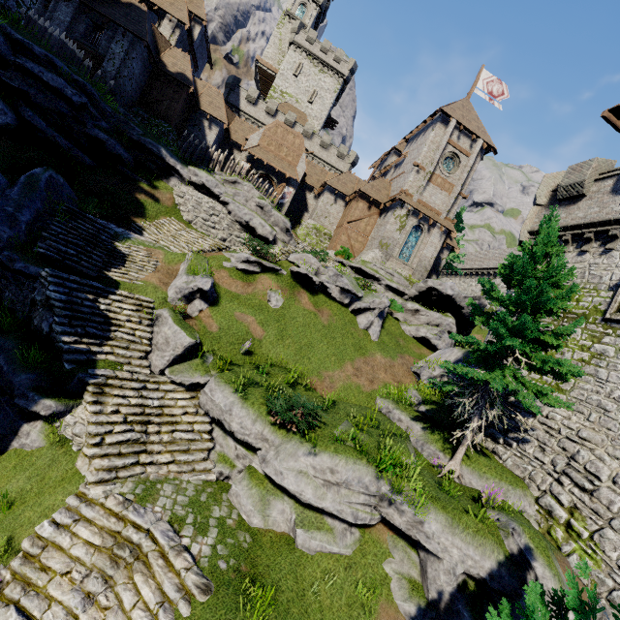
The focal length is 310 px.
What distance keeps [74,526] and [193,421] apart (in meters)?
4.25

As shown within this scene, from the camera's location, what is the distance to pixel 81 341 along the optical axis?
34.9 ft

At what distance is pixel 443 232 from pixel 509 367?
22474 mm

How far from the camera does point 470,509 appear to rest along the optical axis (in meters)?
8.41

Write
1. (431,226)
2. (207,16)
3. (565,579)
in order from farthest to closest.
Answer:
(207,16) > (431,226) > (565,579)

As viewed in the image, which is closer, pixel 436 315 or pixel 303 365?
pixel 303 365

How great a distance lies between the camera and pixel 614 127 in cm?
2095

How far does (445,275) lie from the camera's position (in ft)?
151

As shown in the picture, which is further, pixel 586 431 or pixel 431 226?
pixel 431 226

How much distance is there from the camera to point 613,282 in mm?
12633

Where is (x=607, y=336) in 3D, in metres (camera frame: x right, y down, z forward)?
(11.53, 1.03, 12.00)

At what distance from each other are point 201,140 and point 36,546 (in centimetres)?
3248

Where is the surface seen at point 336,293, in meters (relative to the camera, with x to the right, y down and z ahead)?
(1.79, -1.14, 20.84)

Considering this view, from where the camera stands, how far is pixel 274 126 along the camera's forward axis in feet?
104

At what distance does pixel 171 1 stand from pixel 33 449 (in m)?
38.9

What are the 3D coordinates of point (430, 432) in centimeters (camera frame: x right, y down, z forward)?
(521, 529, 1339)

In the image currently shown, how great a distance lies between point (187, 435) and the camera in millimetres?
10656

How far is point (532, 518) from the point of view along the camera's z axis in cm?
1072

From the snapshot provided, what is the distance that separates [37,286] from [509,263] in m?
17.3

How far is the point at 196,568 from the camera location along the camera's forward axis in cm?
711

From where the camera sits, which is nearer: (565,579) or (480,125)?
(565,579)

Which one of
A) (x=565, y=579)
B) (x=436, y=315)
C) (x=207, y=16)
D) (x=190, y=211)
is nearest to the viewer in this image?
(x=565, y=579)

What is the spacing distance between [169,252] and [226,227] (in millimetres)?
7964
